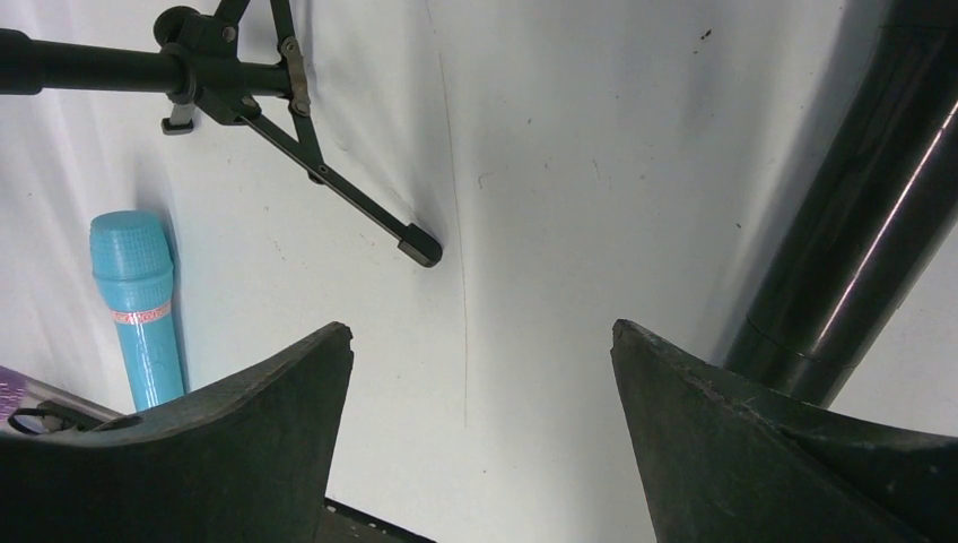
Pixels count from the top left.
**If you want to line up with the small tripod stand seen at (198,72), is it a left or a right move? Tell me briefly.**
Left, judging by the image.

**What forward distance along the approach axis separates the fingertips from the small tripod stand? Tell me briefly.**
0.096 m or so.

